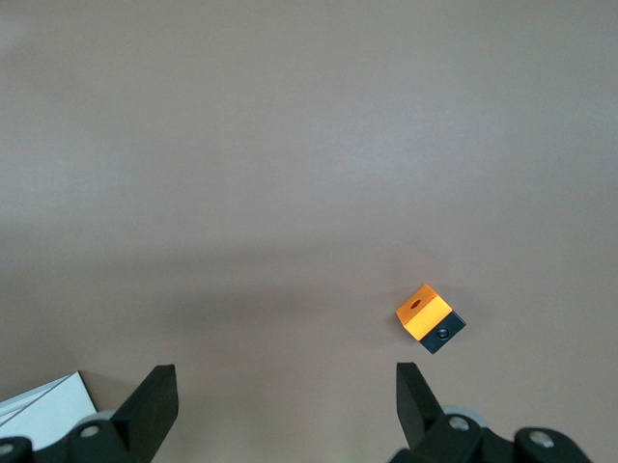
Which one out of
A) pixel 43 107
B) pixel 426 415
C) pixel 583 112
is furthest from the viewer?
pixel 43 107

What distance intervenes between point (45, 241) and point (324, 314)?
20.08 inches

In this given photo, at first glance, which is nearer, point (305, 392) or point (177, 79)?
point (177, 79)

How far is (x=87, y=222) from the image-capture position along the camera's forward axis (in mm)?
649

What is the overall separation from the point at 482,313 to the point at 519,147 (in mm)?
284

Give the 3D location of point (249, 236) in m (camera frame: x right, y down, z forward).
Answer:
(-0.105, 0.006, 0.639)

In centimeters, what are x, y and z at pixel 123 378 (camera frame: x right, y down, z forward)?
(-34.6, 26.8, 68.1)

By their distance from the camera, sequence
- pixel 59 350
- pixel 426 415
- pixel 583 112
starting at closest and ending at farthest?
pixel 426 415
pixel 583 112
pixel 59 350

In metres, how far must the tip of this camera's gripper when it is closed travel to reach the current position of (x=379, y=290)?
0.494

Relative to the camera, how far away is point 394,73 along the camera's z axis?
1.957ft

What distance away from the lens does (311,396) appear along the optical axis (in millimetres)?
669

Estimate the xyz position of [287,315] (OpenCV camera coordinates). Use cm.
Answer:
(-4.2, 14.5, 65.3)

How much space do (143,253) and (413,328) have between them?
470mm

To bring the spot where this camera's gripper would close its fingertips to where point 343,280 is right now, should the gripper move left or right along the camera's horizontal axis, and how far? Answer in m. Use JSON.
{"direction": "right", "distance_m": 0.066}

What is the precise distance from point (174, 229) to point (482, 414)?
63.3 cm

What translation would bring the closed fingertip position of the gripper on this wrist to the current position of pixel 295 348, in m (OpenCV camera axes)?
(-0.016, 0.145, 0.495)

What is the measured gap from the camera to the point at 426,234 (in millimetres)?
625

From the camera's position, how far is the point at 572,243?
0.615 metres

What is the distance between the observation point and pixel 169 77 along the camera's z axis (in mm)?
614

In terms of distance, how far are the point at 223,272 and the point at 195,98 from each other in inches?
11.63

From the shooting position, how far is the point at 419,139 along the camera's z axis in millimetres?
607

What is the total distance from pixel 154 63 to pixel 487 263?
64.8cm

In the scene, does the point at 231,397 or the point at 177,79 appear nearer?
the point at 177,79

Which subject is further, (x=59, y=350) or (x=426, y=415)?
(x=59, y=350)

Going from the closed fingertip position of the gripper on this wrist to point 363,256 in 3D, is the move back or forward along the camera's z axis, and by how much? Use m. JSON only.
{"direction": "forward", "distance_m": 0.470}

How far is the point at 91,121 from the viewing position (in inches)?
24.73

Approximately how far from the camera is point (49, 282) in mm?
664
